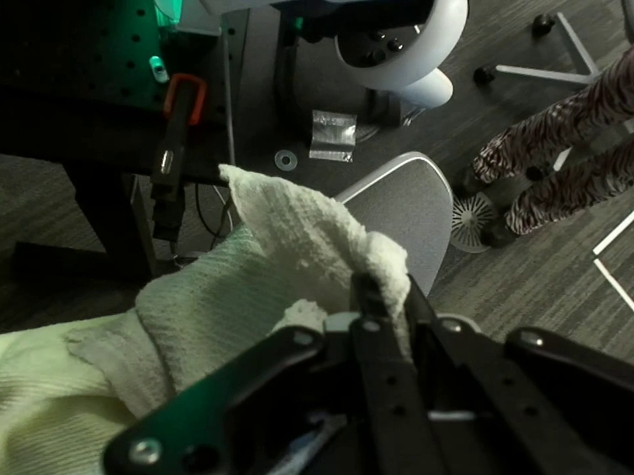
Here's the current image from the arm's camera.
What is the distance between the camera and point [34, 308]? 1.22 m.
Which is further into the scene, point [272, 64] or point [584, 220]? Point [584, 220].
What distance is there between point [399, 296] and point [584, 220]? 1.87 m.
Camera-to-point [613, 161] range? 1.29 m.
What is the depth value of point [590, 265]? 1.73 m.
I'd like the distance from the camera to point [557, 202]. 1.48 m.
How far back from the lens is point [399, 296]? 0.15 m.
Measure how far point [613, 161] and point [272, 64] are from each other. 1.17 m.
